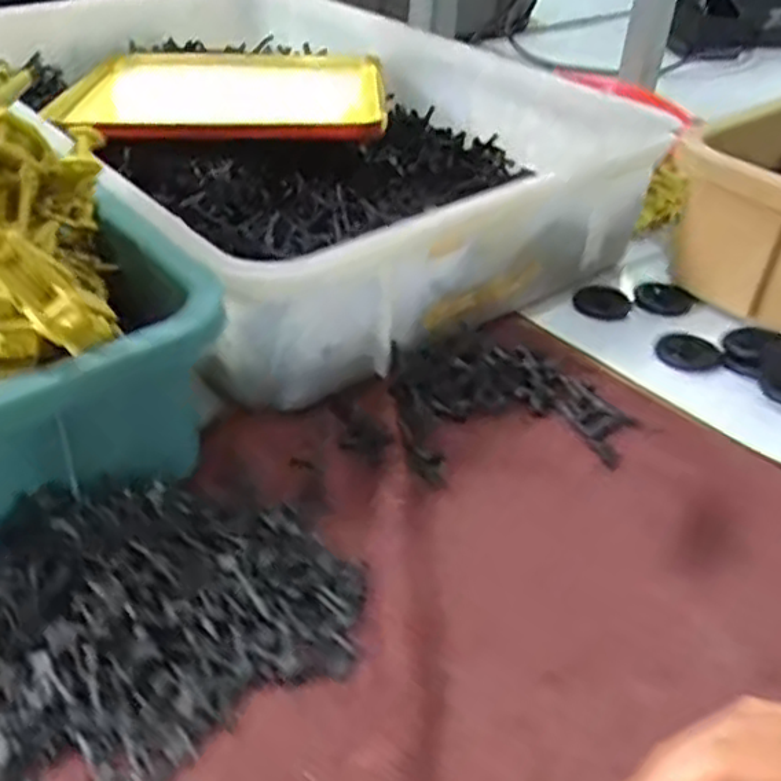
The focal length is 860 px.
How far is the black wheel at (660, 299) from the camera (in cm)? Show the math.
Endpoints: (633, 295), (695, 303)
True size ≈ 4.2 cm
Size in the image = √((695 - 633)² + (303 - 295)²) = 63 px
Distance = focal length · true size / size in the image = 860 · 4.2 / 63 = 57.3 cm
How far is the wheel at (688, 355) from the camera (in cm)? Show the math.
Endpoints: (655, 343), (722, 364)
True size ≈ 4.4 cm
Size in the image = √((722 - 655)² + (364 - 343)²) = 70 px
Distance = focal length · true size / size in the image = 860 · 4.4 / 70 = 54.1 cm
